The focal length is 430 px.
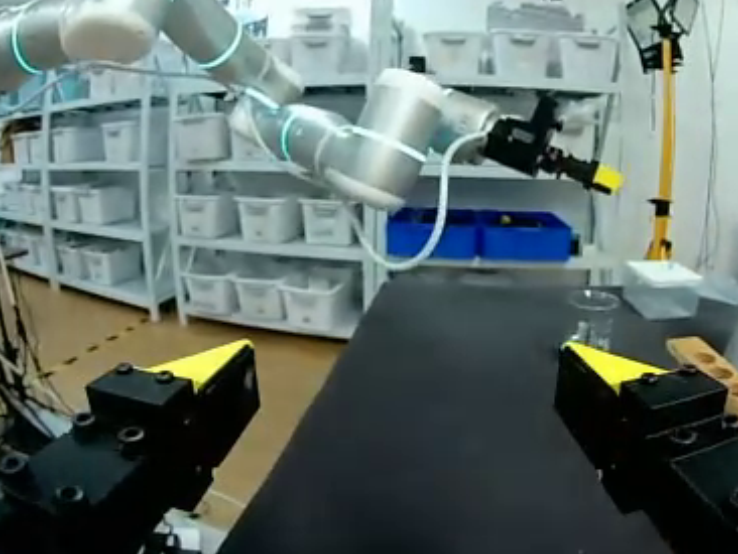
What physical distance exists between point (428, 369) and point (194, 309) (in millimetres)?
2153

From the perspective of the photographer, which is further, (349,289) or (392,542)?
(349,289)

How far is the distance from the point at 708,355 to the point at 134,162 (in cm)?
265.0

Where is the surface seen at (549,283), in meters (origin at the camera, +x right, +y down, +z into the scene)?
(1.008, 0.059, 2.253)

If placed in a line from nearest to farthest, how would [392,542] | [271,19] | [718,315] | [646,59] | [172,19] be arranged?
[392,542] → [172,19] → [718,315] → [646,59] → [271,19]

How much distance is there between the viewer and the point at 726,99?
179.1 cm

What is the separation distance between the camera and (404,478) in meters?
0.309

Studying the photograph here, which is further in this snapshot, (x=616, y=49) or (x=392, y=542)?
(x=616, y=49)

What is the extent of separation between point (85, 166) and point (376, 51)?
2029 mm

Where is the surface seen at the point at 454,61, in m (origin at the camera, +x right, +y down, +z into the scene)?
(0.395, -1.006, 1.786)

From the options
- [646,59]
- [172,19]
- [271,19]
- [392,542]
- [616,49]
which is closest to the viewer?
[392,542]

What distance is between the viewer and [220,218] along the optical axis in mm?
2215

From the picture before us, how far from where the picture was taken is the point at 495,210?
7.679 feet

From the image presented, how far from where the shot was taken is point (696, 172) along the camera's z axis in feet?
6.417

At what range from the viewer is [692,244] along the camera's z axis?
6.810ft

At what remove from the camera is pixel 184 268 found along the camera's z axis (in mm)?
2369

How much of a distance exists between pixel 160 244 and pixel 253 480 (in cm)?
183.9

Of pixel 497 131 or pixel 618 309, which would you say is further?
pixel 618 309

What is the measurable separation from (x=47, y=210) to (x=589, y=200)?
146.47 inches

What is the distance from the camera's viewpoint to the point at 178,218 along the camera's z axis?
2247 millimetres

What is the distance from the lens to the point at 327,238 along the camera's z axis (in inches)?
83.65

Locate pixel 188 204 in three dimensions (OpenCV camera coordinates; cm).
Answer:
(-99.3, -36.0, 216.1)

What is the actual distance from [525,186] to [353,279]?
3.634 ft
